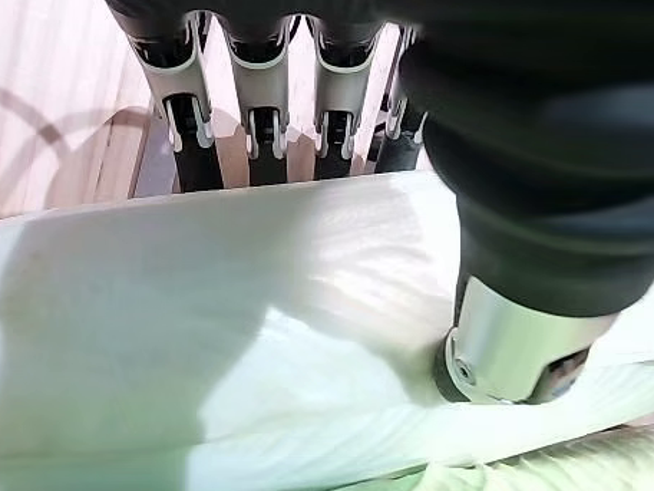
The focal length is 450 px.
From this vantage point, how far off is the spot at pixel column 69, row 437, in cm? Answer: 9 cm from the camera.
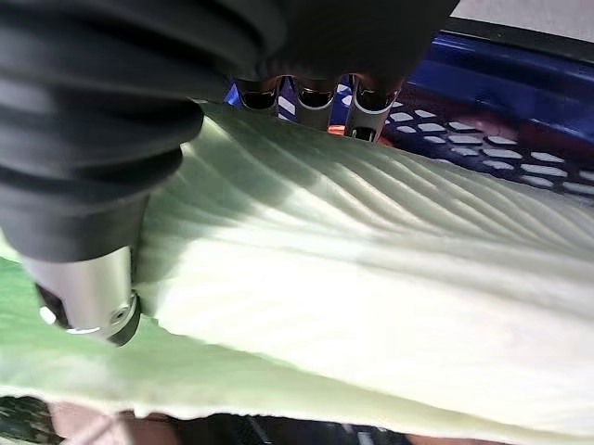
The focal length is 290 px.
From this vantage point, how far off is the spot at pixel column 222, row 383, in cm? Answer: 10 cm from the camera.
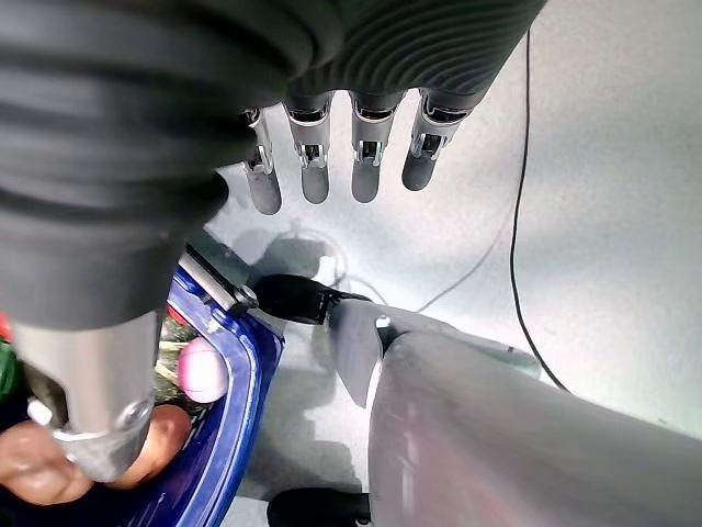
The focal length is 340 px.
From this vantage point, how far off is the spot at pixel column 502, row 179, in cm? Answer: 58 cm from the camera.
